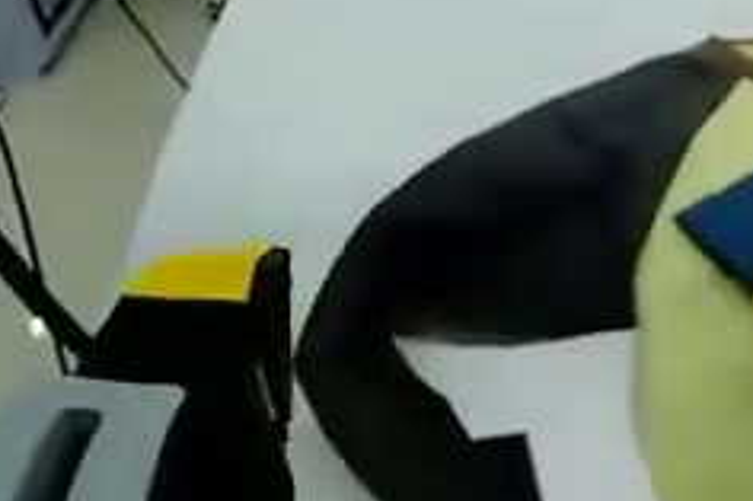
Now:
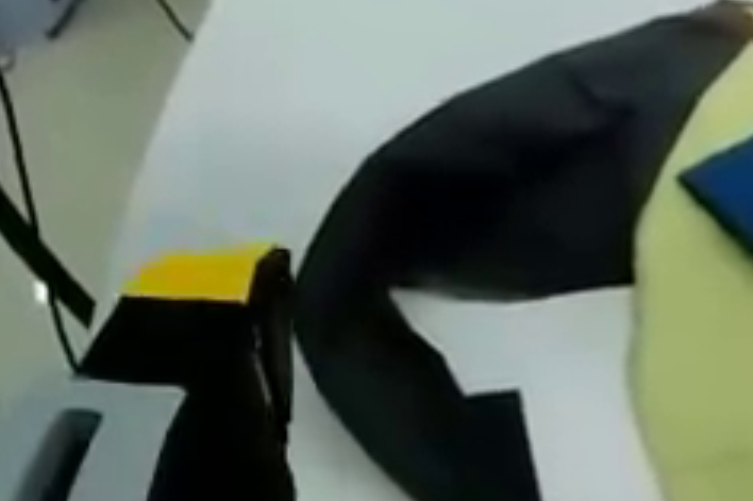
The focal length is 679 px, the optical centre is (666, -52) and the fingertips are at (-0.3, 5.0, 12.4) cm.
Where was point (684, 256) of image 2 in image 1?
[683, 297]
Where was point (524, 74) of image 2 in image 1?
[522, 121]
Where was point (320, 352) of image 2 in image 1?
[325, 399]
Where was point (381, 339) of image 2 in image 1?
[386, 387]
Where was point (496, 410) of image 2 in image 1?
[504, 453]
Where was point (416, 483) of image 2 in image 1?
out of view
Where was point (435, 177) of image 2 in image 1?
[437, 228]
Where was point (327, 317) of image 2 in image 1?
[332, 365]
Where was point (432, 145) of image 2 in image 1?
[433, 196]
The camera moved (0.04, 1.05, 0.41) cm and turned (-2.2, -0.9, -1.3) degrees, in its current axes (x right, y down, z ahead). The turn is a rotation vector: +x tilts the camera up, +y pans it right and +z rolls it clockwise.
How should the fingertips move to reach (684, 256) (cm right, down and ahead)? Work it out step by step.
In image 1: (683, 297)
Lens distortion: too large to triangulate
Depth ≈ 28.8 cm
Right of the camera ≈ 0.8 cm
Down from the camera ≈ 14.1 cm
From the fingertips = (right, down, depth) - fingertips = (0.8, 14.1, 28.8) - (-0.3, 5.0, 12.4) = (1.1, 9.1, 16.4) cm
Between the fingers? no
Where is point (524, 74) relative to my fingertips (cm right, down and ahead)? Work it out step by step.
In image 1: (522, 121)
Lens distortion: too large to triangulate
Depth ≈ 33.9 cm
Right of the camera ≈ -7.2 cm
Down from the camera ≈ 6.5 cm
From the fingertips = (right, down, depth) - fingertips = (-7.2, 6.5, 33.9) - (-0.3, 5.0, 12.4) = (-6.9, 1.5, 21.5) cm
Between the fingers? no
